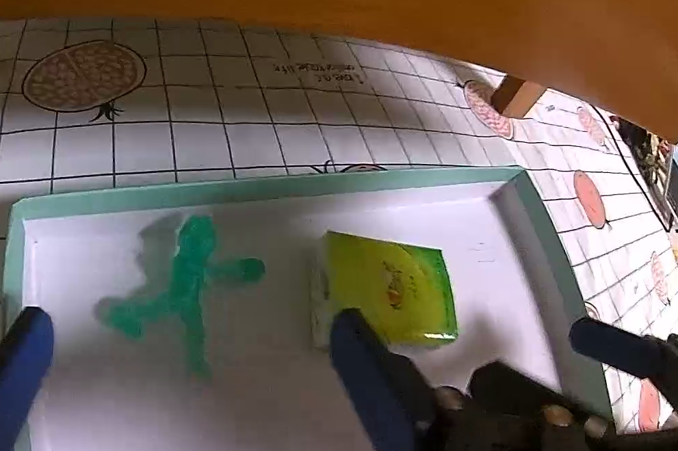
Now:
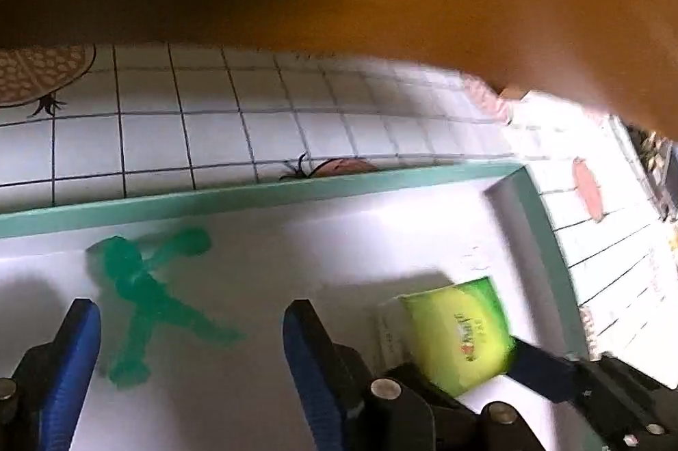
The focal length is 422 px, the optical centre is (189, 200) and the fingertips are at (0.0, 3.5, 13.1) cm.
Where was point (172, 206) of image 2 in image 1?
[219, 190]
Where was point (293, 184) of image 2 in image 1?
[321, 176]
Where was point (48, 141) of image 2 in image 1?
[109, 141]
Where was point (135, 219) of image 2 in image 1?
[187, 203]
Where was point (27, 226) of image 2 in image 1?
[95, 204]
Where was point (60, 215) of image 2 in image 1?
[125, 194]
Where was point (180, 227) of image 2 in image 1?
[224, 212]
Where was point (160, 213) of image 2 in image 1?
[208, 198]
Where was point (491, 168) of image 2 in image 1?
[494, 171]
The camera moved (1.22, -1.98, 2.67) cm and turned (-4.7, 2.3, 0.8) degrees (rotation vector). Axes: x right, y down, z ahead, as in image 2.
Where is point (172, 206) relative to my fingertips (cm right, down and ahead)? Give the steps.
Same point in image 1: (219, 190)
Lens distortion: small
Without the rotation = (219, 190) rotated by (4.7, -2.3, -0.8) degrees = (202, 155)
Disparity in y = 155 - 206 = -51 px
Pixels from centre = 155 - 200 = -45 px
Depth = (focal length × move down - pixels from centre × move ahead) / disparity = (422 × (-1.98) - (-45) × 2.67) / (-51) = (-835.56 - (-120.15)) / (-51) = -715.41 / (-51) = 14.0 cm
Right of the camera = (x - centre x) × depth / focal length = (172 - 189) × 14.0 / 422 = -0.6 cm
Down from the camera = (y - centre y) × depth / focal length = (206 - 200) × 14.0 / 422 = 0.2 cm
From the fingertips = (right, down, depth) - fingertips = (-0.6, 0.2, 14.0) - (0.0, 3.5, 13.1) = (-0.6, -3.3, 0.9) cm
Between the fingers? no
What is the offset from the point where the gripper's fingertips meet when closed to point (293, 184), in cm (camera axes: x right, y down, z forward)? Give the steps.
Same point in image 1: (321, 176)
Lens distortion: small
Without the rotation = (321, 176) rotated by (4.7, -2.3, -0.8) degrees = (303, 140)
Disparity in y = 140 - 184 = -44 px
Pixels from centre = 140 - 200 = -60 px
Depth = (focal length × move down - pixels from centre × move ahead) / disparity = (422 × (-1.98) - (-60) × 2.67) / (-44) = (-835.56 - (-160.2)) / (-44) = -675.36 / (-44) = 15.3 cm
Right of the camera = (x - centre x) × depth / focal length = (293 - 189) × 15.3 / 422 = 3.8 cm
Down from the camera = (y - centre y) × depth / focal length = (184 - 200) × 15.3 / 422 = -0.6 cm
From the fingertips = (right, down, depth) - fingertips = (3.8, -0.6, 15.3) - (0.0, 3.5, 13.1) = (3.8, -4.1, 2.2) cm
Between the fingers? no
